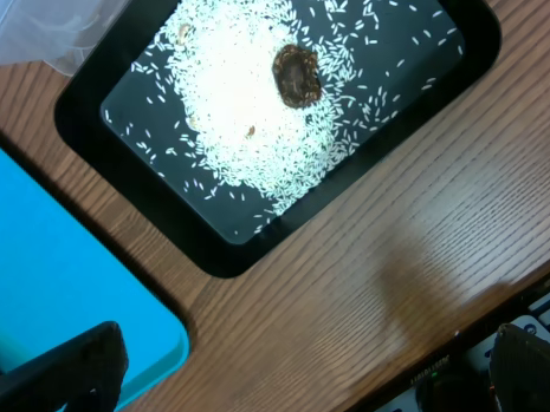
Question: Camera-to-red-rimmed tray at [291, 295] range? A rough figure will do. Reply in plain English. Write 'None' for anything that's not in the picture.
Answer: None

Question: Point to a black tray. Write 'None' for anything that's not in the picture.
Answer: [232, 259]

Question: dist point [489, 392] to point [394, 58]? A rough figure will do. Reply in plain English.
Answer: The straight-line distance between point [489, 392] and point [394, 58] is 12 inches.

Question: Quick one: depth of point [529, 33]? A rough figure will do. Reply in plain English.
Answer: The range from the camera to point [529, 33] is 10 inches.

